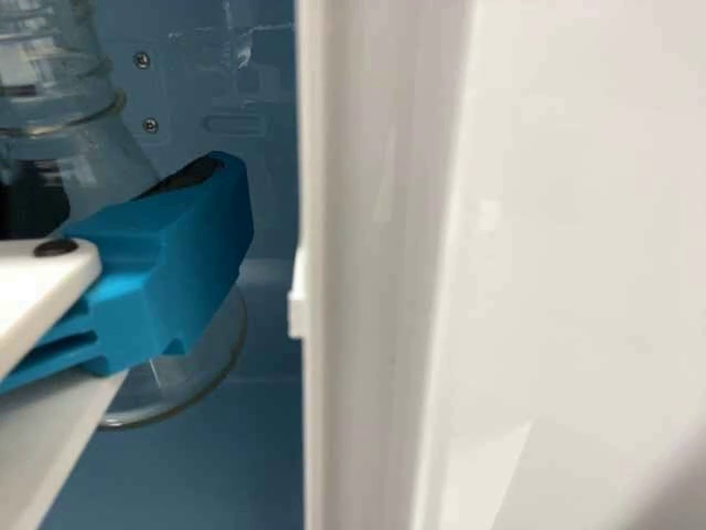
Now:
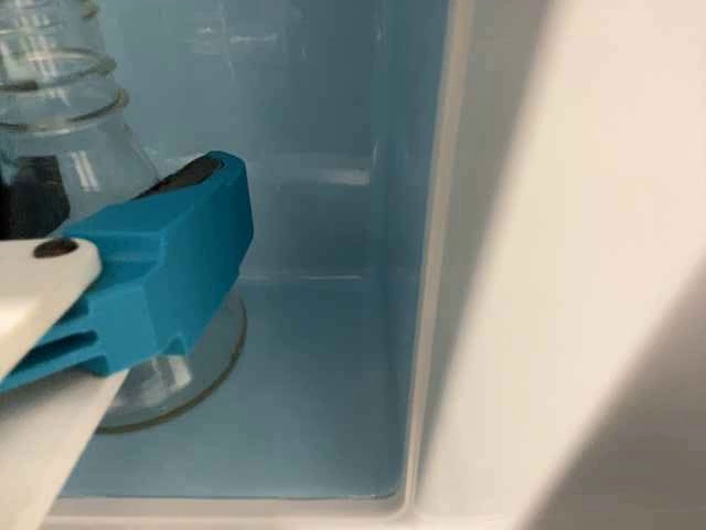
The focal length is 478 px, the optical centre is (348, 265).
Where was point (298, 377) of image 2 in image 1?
[239, 470]
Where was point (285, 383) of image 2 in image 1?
[227, 476]
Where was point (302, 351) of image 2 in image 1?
[245, 447]
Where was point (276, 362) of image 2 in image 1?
[221, 458]
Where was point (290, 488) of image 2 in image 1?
out of view
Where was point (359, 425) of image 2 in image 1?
[284, 512]
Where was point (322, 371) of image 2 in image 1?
[259, 465]
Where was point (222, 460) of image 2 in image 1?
out of view
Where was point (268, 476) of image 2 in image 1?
out of view
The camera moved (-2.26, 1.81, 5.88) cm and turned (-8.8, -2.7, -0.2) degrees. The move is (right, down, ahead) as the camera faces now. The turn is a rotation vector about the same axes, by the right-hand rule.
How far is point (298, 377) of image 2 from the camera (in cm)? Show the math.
Match in image 1: (239, 470)
Lens distortion: small
Corrected for the turn = (239, 470) rotated by (8.8, 2.7, 0.2) degrees = (267, 386)
Parallax in x = 267 - 298 = -31 px
Pixels from centre = 267 - 348 = -81 px
Depth = (focal length · move right - pixels from centre · move ahead) / parallax = (478 · (-2.26) - (-81) · 5.88) / (-31) = (-1080.28 - (-476.28)) / (-31) = -604 / (-31) = 19.5 cm
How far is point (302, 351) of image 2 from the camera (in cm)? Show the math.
Match in image 1: (245, 447)
Lens distortion: small
Corrected for the turn = (245, 447) rotated by (8.8, 2.7, 0.2) degrees = (272, 365)
Parallax in x = 272 - 302 = -30 px
Pixels from centre = 272 - 348 = -76 px
Depth = (focal length · move right - pixels from centre · move ahead) / parallax = (478 · (-2.26) - (-76) · 5.88) / (-30) = (-1080.28 - (-446.88)) / (-30) = -633.4 / (-30) = 21.1 cm
